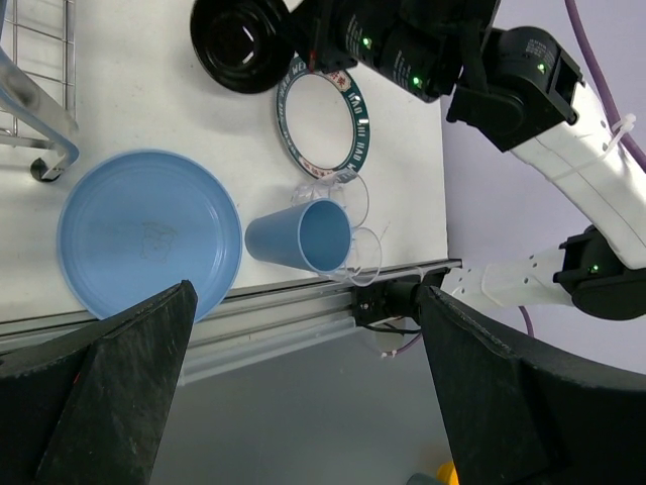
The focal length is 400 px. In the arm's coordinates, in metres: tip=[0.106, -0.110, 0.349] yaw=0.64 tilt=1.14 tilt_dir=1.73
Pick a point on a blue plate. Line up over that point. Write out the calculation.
Blue plate: at (148, 222)
Spot straight below the gripper: (83, 274)
Error right in the image ~ 0.066 m
Error up in the image ~ 0.057 m
Image right, in the arm's axes = (cos(yaw), sin(yaw)) = (cos(0.64), sin(0.64)) = (0.802, 0.597)
Image up, in the arm's axes = (-sin(yaw), cos(yaw)) = (-0.597, 0.802)
Move = error right * image right + error up * image up = 0.066 * (0.802, 0.597) + 0.057 * (-0.597, 0.802) = (0.019, 0.085) m
Target = tip + move = (0.106, -0.110) + (0.019, 0.085) = (0.125, -0.025) m
Distance to move = sqrt(0.019**2 + 0.085**2) = 0.087 m
Lined up before moving (within 0.02 m)? 0.087 >= 0.02, so no
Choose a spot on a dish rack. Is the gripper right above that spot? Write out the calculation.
Dish rack: at (36, 29)
Spot straight below the gripper: (83, 274)
Error right in the image ~ -0.045 m
Error up in the image ~ 0.234 m
Image right, in the arm's axes = (cos(yaw), sin(yaw)) = (cos(0.64), sin(0.64)) = (0.802, 0.597)
Image up, in the arm's axes = (-sin(yaw), cos(yaw)) = (-0.597, 0.802)
Move = error right * image right + error up * image up = -0.045 * (0.802, 0.597) + 0.234 * (-0.597, 0.802) = (-0.176, 0.161) m
Target = tip + move = (0.106, -0.110) + (-0.176, 0.161) = (-0.070, 0.051) m
Distance to move = sqrt((-0.176)**2 + 0.161**2) = 0.239 m
Lined up (within 0.02 m)? 0.239 >= 0.02, so no
